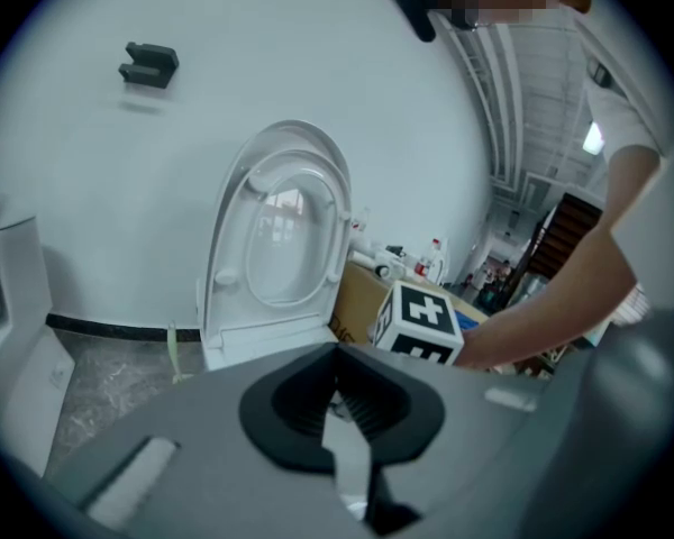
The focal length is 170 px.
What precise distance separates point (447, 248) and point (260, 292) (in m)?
2.018

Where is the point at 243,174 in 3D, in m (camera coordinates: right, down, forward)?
(-0.176, -0.178, 0.266)

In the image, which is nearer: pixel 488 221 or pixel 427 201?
pixel 427 201

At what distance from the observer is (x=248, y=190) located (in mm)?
271

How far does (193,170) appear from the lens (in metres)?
0.399

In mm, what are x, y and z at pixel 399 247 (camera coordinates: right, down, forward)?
(402, -140, 1051)

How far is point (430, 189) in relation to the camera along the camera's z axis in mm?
1221

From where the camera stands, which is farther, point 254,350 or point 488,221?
point 488,221

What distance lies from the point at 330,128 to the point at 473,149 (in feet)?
6.698

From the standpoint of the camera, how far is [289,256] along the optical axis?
461mm

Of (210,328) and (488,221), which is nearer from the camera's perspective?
(210,328)

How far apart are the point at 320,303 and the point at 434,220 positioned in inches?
58.47

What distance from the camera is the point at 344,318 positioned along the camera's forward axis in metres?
0.577

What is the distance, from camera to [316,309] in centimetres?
53.7

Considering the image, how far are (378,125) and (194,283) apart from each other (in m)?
1.137

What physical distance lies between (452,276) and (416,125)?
296.2cm

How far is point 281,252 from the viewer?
1.443 feet

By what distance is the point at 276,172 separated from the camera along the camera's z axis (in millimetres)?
292

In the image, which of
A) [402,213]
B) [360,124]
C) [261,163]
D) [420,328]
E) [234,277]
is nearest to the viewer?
[420,328]

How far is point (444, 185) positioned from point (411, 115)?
0.795 meters

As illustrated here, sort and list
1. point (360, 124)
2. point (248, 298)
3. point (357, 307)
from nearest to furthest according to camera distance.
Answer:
1. point (248, 298)
2. point (357, 307)
3. point (360, 124)

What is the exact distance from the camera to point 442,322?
0.133 metres

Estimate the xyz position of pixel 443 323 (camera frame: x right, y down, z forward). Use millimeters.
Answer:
(93, 48, 132)
